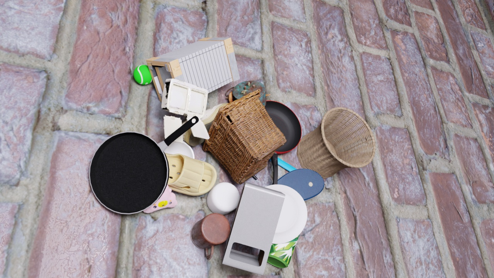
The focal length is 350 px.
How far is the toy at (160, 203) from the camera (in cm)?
102.4
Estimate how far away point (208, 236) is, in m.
0.975
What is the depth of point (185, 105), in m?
1.015
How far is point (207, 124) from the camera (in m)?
1.141
